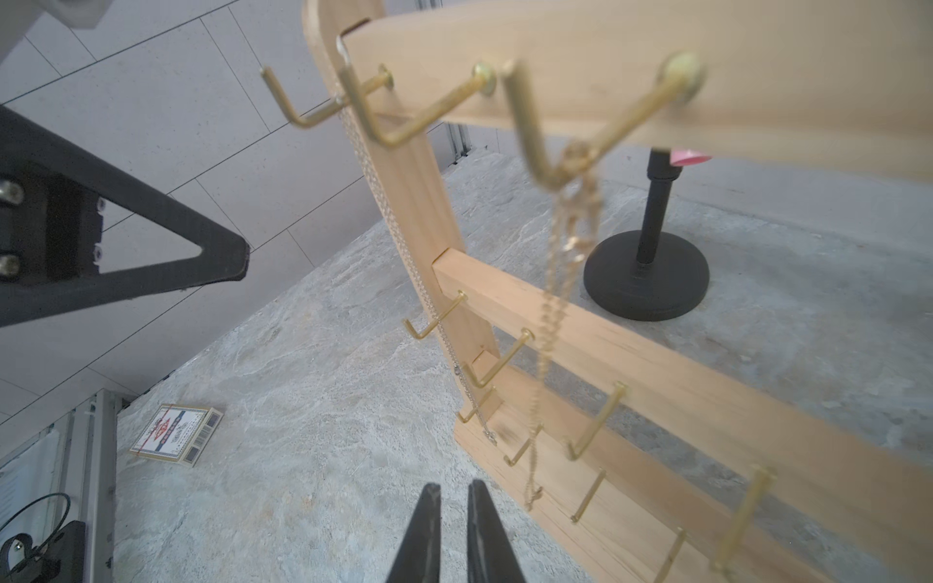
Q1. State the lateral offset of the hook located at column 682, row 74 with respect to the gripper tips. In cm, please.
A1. right by 3

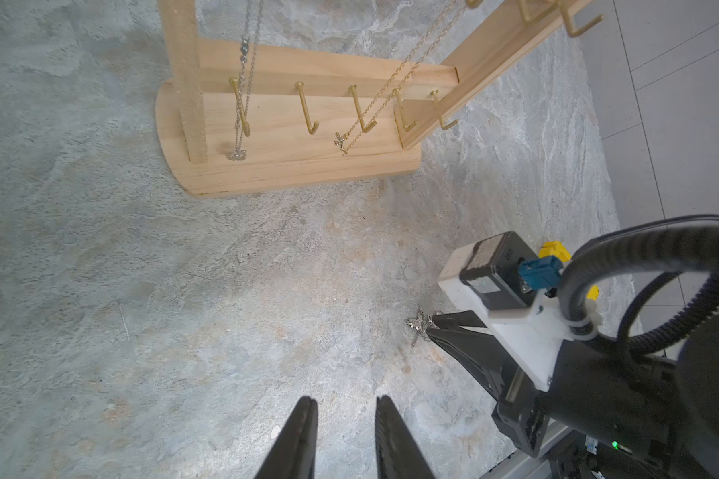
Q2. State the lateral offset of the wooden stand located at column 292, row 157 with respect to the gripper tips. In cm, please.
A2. left by 5

